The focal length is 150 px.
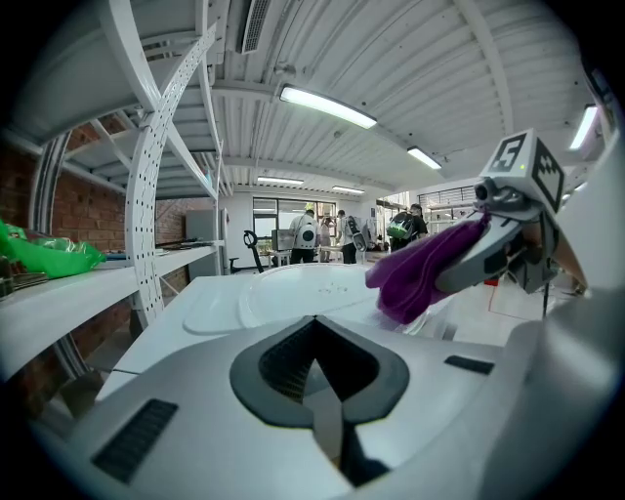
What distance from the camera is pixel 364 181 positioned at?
4196 mm

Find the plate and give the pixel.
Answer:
[292, 284]

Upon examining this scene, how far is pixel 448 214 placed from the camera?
3375mm

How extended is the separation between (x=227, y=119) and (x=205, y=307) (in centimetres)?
280.1

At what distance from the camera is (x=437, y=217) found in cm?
362.8

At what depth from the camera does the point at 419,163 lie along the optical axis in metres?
2.92

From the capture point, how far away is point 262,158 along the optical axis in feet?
10.03

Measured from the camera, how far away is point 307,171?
11.608ft

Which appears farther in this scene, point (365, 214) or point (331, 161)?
point (365, 214)

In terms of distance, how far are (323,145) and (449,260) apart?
3.30 metres

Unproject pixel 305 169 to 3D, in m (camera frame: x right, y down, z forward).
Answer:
(-0.191, -1.969, 3.514)

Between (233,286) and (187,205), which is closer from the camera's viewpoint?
(233,286)

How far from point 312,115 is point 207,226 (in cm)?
224.9

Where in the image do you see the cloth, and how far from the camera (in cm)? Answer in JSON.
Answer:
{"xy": [422, 270], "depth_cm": 11.8}

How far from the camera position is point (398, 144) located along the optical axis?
2129 mm

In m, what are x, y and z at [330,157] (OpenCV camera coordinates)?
(0.419, -2.081, 3.140)

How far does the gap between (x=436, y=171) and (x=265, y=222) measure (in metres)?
5.37

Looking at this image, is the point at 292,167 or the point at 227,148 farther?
the point at 292,167

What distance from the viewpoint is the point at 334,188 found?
4369mm
